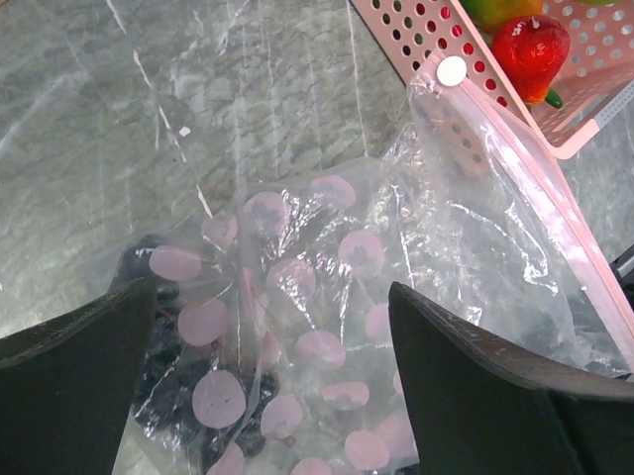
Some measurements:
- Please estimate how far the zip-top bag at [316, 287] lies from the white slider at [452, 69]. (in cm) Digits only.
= 15
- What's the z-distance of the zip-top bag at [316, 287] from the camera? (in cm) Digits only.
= 22
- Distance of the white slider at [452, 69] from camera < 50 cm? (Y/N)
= Y
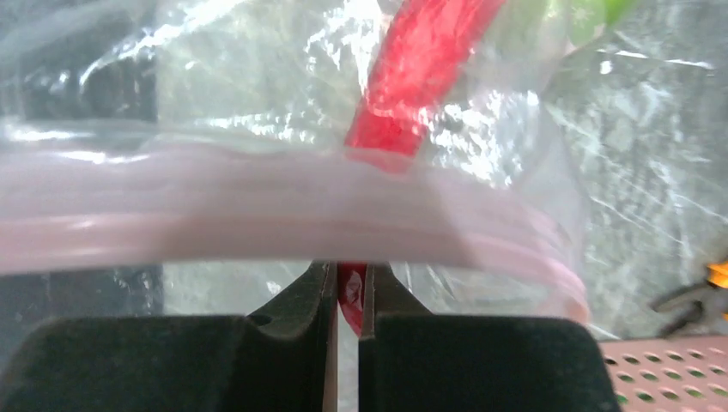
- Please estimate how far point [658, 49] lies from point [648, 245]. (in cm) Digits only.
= 12
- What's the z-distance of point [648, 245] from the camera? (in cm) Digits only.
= 25
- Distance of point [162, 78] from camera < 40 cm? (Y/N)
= Y
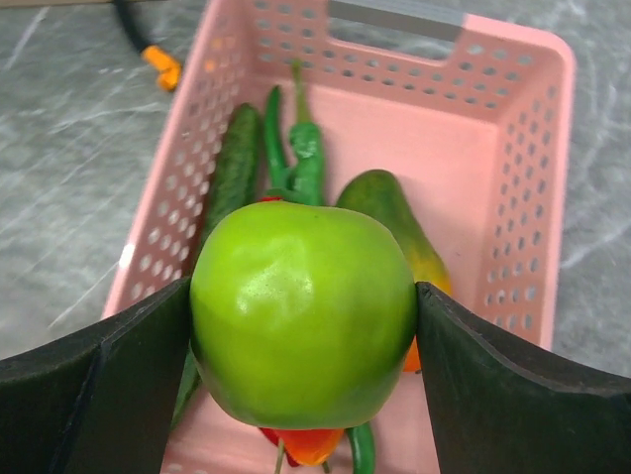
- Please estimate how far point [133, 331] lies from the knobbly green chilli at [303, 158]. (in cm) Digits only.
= 21
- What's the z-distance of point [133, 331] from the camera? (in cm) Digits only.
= 10
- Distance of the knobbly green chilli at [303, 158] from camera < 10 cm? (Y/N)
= N
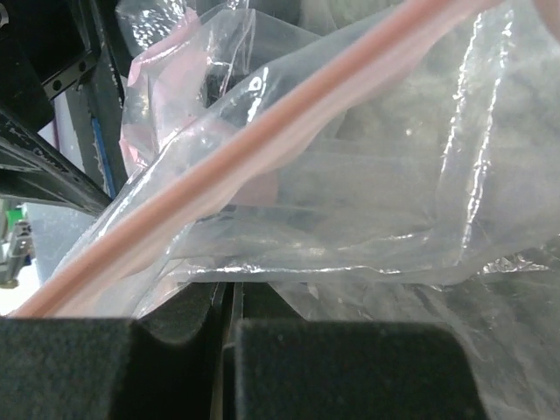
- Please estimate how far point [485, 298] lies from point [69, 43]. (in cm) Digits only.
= 24
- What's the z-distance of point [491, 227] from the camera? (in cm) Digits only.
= 12
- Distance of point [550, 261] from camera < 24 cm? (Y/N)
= Y
